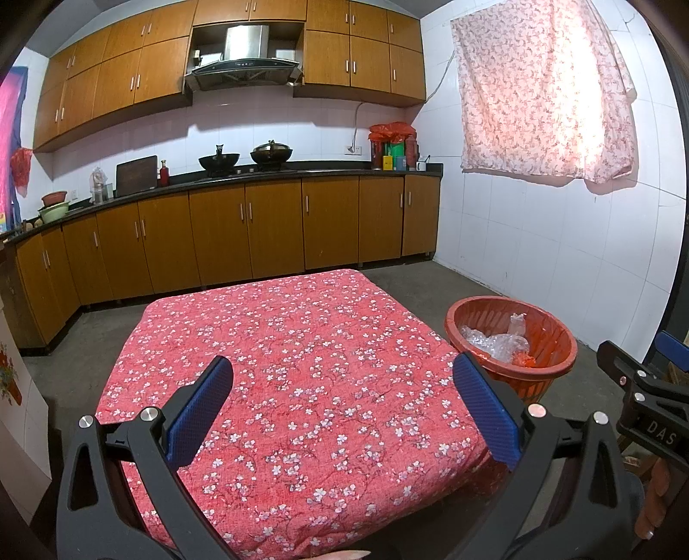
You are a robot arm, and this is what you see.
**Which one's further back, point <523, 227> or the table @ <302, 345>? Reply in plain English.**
Of point <523, 227> and the table @ <302, 345>, the more distant from the viewpoint is point <523, 227>.

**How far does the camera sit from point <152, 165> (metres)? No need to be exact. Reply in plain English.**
The z-distance from the camera to point <152, 165> is 1.6 m.

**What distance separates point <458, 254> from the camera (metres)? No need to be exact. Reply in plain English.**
The camera sees point <458, 254> at a depth of 2.0 m.

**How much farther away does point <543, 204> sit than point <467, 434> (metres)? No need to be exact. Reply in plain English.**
Along the viewing axis, point <543, 204> lies beyond point <467, 434> by 0.9 m.

